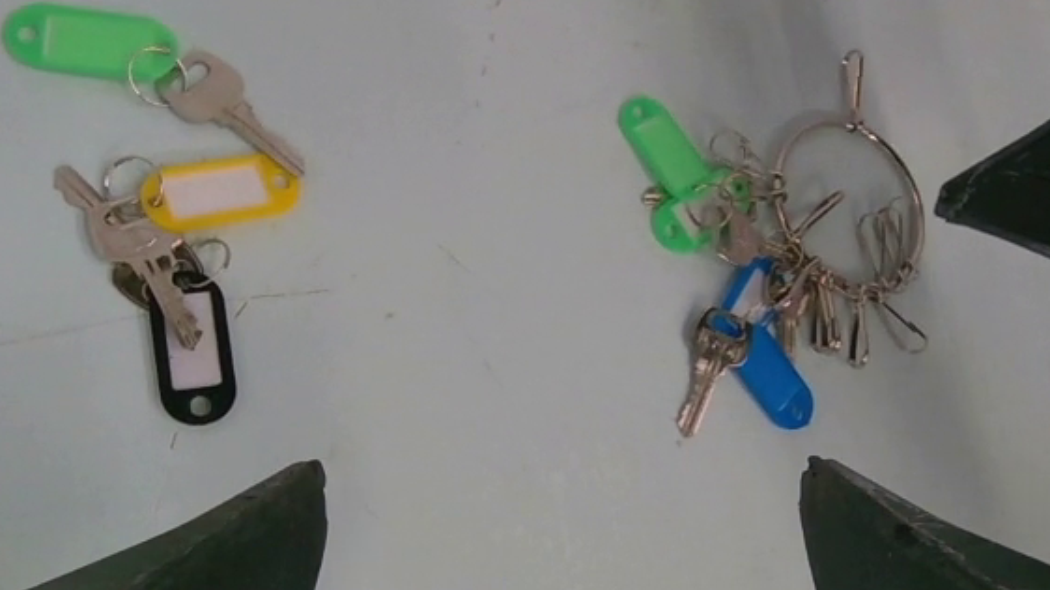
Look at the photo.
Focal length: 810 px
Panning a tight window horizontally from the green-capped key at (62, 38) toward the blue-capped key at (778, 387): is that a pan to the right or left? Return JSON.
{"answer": "right"}
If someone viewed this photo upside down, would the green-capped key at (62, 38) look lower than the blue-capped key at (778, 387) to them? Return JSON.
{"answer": "yes"}
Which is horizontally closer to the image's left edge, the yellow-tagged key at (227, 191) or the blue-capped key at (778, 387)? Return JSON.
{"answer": "the yellow-tagged key"}
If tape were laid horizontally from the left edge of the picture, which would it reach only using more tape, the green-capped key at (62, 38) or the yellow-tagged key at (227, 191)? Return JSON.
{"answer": "the yellow-tagged key"}
